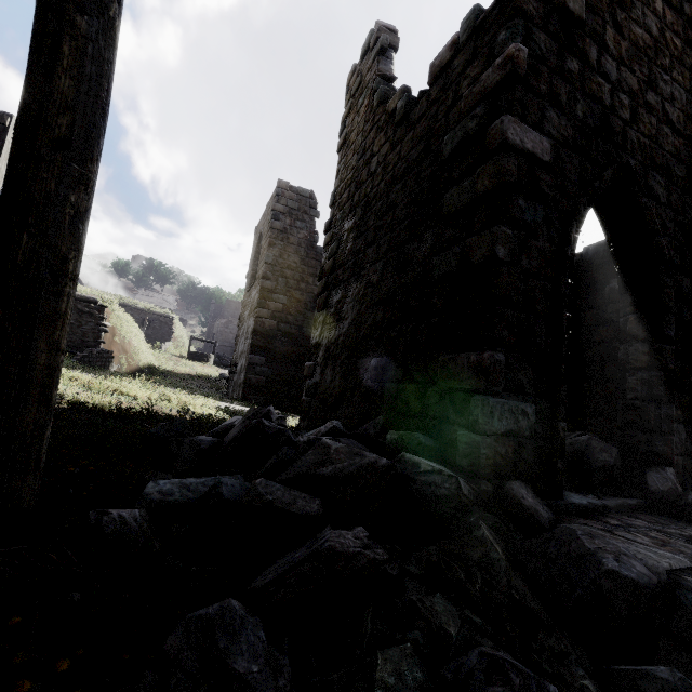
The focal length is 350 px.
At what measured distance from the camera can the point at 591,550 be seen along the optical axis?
2314 mm

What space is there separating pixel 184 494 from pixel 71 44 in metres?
3.08

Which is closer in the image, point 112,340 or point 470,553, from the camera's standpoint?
point 470,553

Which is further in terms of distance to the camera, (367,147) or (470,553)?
(367,147)

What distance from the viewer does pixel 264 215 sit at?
18719mm

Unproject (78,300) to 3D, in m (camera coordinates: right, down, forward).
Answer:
(-11.43, -1.96, 14.77)

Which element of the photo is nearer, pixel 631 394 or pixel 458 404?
pixel 458 404

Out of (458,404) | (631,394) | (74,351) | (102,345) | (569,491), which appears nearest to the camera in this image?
(458,404)

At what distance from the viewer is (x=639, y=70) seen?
4.77 metres

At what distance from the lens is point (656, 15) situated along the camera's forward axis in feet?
16.7

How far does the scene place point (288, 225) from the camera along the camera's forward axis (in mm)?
16156

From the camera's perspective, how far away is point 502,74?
3.77 meters

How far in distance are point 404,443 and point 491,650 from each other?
6.70ft

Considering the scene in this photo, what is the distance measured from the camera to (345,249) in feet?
24.9

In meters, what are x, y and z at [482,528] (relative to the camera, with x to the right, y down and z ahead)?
(1.06, 1.41, 2.67)

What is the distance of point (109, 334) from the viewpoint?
1540 centimetres

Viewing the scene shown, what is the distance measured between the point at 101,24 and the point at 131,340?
18.0 metres

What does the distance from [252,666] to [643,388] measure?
5254 millimetres

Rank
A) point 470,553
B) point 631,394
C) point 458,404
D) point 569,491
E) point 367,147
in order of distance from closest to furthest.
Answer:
1. point 470,553
2. point 458,404
3. point 569,491
4. point 631,394
5. point 367,147

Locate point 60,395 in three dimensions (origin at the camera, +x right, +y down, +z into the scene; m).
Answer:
(-4.01, 0.69, 4.85)

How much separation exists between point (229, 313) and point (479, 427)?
54.1 m

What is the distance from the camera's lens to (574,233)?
3893mm

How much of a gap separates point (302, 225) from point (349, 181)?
8.72m
